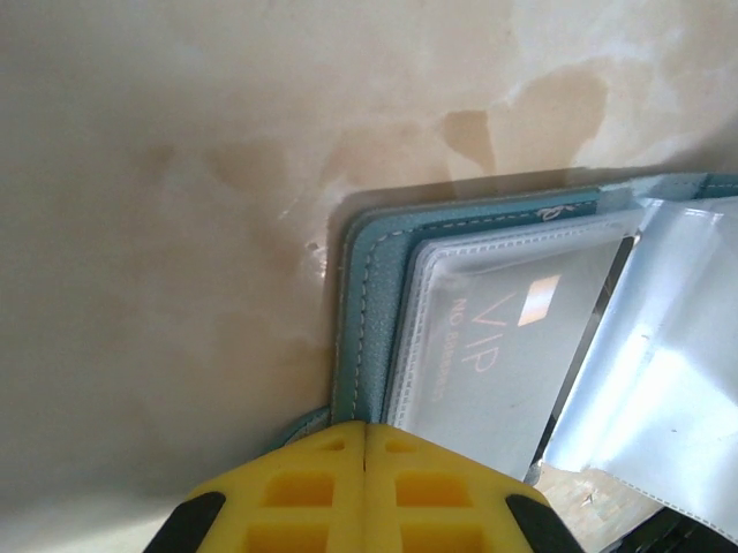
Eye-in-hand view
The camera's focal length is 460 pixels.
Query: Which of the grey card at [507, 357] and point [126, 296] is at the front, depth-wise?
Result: Point [126, 296]
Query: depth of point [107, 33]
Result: About 4.5 cm
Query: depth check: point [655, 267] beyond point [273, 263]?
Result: Yes
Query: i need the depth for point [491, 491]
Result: About 6.5 cm
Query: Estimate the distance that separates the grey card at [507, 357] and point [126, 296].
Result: About 7.5 cm
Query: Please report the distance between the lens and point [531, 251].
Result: About 8.4 cm
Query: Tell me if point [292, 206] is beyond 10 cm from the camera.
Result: No
